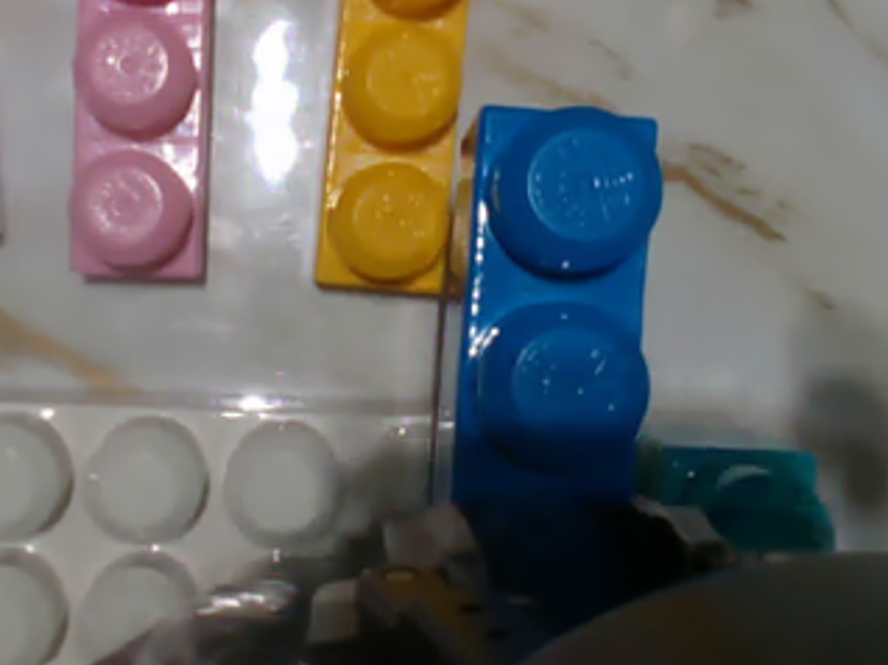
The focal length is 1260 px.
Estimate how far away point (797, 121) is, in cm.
32.7
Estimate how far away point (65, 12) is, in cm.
32.4
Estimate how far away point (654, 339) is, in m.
0.327
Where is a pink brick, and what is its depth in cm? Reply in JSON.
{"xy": [141, 210], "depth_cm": 28.7}
